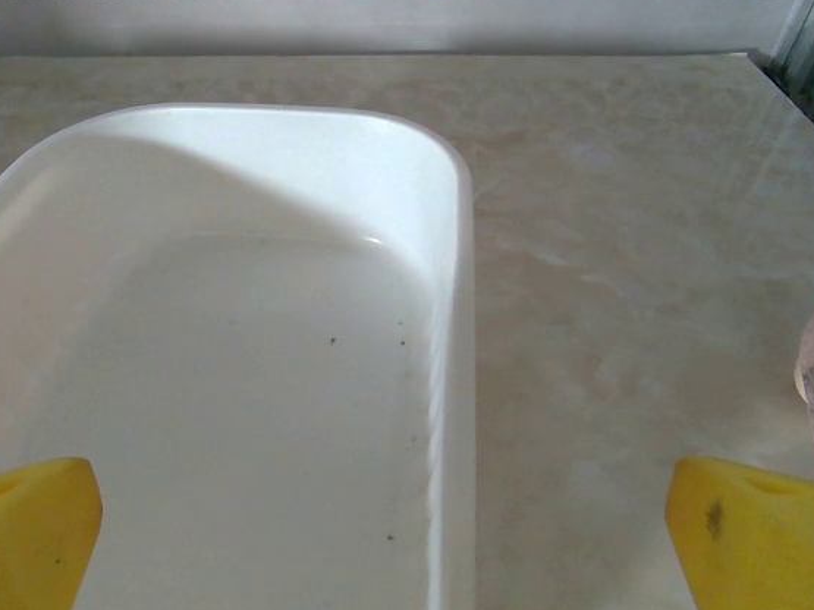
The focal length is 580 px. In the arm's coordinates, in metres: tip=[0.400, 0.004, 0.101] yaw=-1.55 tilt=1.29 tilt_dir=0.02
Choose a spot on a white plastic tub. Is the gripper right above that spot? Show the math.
White plastic tub: pixel (458, 280)
Spot straight below the gripper: below the image
Offset right in the image ~ 0.020 m
Offset up in the image ~ 0.071 m
Image right, in the arm's axes = (cos(yaw), sin(yaw)) = (cos(-1.55), sin(-1.55)) = (0.021, -1.000)
Image up, in the arm's axes = (-sin(yaw), cos(yaw)) = (1.000, 0.021)
Move = offset right * image right + offset up * image up = 0.020 * (0.021, -1.000) + 0.071 * (1.000, 0.021) = (0.071, -0.019) m
Target = tip + move = (0.400, 0.004) + (0.071, -0.019) = (0.471, -0.015) m
Length of the move = sqrt(0.071**2 + (-0.019)**2) = 0.073 m
Lined up (within 0.02 m)? 0.073 >= 0.02, so no
